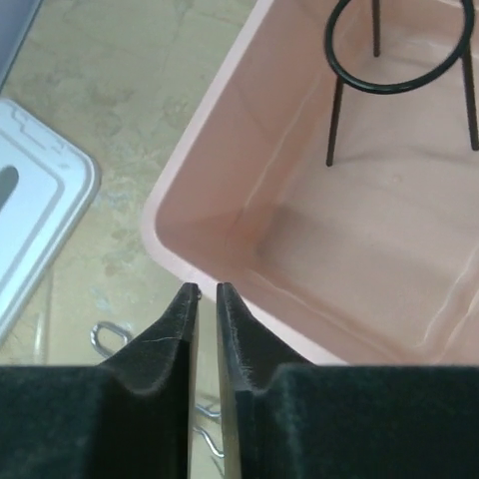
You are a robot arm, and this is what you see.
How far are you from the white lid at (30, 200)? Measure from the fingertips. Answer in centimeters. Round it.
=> roughly 40 cm
